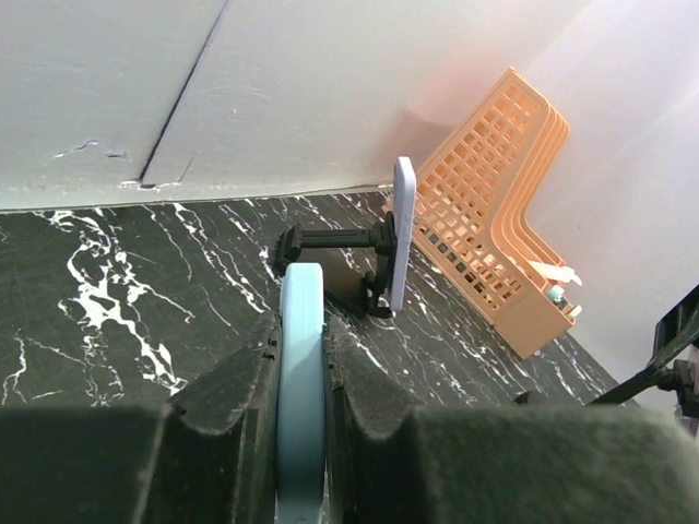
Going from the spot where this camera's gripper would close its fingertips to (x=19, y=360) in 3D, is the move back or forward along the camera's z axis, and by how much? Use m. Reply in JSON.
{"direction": "forward", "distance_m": 0.097}

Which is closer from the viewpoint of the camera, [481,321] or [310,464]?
[310,464]

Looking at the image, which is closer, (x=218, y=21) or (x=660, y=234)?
(x=218, y=21)

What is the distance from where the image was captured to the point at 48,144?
1.043ft

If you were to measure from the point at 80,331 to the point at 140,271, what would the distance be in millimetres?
78

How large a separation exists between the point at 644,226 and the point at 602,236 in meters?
0.071

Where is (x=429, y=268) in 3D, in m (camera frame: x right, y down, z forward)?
(0.122, 0.010, 0.746)

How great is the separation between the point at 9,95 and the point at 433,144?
2.546 ft

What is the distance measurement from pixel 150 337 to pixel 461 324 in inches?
18.12

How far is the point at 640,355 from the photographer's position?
0.967m

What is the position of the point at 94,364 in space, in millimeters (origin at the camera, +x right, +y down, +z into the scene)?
(-156, 62, 274)

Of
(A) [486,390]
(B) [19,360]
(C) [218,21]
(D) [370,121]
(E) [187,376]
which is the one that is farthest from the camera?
(D) [370,121]

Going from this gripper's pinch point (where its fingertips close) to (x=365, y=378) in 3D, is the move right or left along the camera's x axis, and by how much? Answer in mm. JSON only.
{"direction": "right", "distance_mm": 18}

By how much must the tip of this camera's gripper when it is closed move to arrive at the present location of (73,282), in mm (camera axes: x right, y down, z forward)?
(-172, -5, 155)

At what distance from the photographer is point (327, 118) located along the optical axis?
57.9cm

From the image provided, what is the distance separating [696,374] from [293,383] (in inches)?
22.98

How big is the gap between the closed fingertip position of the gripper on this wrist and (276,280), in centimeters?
31.7

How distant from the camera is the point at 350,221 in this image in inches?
26.47

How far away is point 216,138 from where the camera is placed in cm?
44.9

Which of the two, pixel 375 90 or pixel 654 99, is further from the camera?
pixel 654 99

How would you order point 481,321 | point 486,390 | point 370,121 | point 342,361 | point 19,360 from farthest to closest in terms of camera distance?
point 481,321 → point 370,121 → point 486,390 → point 19,360 → point 342,361

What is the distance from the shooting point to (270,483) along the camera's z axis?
0.093 metres

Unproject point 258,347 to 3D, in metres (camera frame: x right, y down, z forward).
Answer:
(-0.021, 0.020, 0.108)

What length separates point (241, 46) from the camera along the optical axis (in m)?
0.389

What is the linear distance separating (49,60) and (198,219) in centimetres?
19.1

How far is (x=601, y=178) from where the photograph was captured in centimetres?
95.0

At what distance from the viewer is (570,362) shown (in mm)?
861
